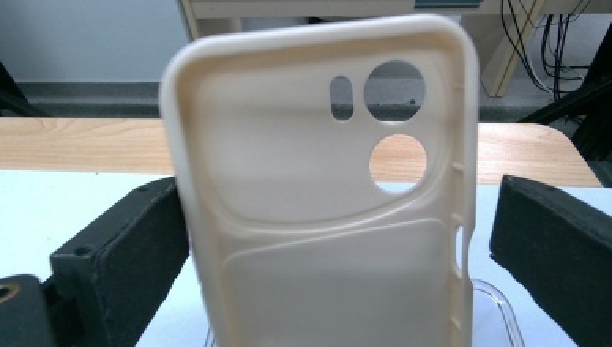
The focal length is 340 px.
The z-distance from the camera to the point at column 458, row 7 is 43.9 inches.
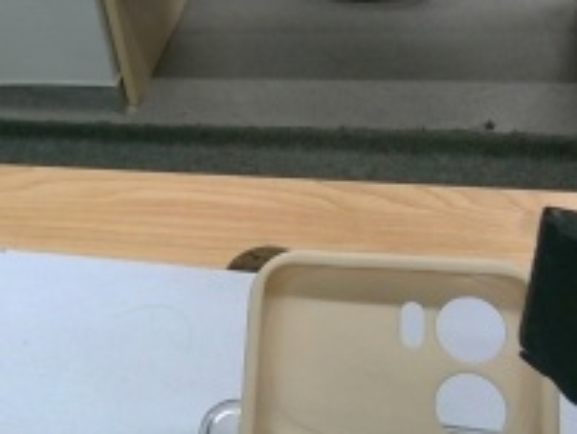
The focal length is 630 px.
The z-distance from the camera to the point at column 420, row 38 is 68.6 inches.
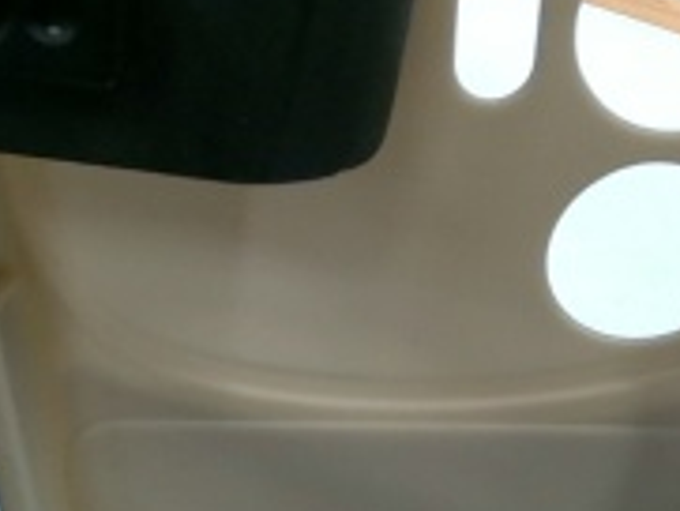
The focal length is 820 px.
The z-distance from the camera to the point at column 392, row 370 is 3.1 inches.
